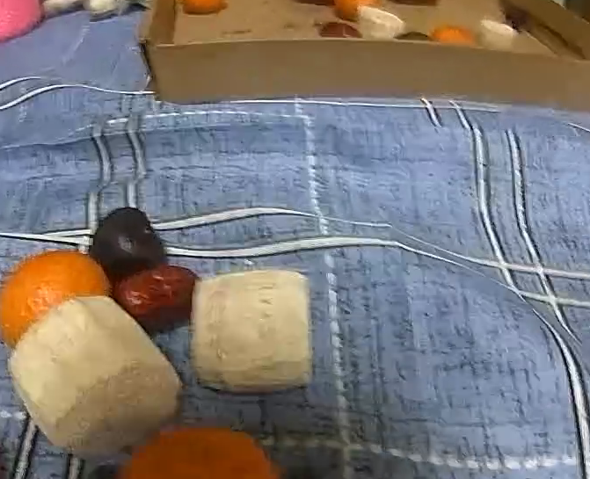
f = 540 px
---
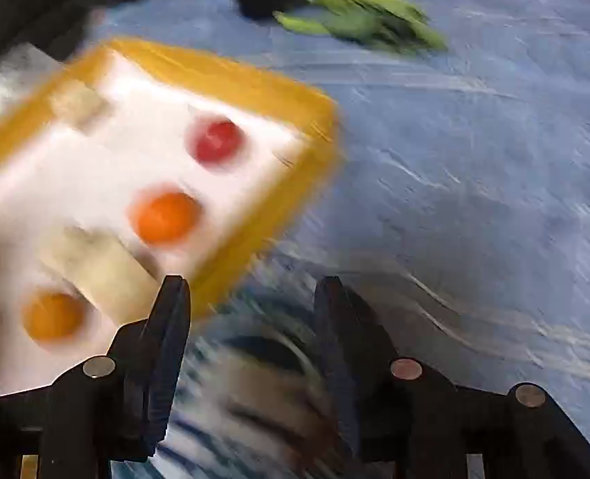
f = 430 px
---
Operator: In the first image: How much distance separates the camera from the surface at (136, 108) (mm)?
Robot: 255 mm
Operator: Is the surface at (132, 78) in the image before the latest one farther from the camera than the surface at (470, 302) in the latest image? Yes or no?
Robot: Yes
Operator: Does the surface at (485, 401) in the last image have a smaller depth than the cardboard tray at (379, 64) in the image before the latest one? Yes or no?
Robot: Yes
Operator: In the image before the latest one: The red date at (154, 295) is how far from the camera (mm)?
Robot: 149 mm
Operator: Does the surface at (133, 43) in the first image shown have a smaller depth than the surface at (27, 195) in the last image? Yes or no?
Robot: No
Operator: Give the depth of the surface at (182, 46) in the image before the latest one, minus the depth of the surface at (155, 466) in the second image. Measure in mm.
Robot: 89 mm
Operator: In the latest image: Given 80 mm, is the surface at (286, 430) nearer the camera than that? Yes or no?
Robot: No
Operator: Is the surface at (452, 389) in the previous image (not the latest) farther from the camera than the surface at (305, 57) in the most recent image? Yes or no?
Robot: No
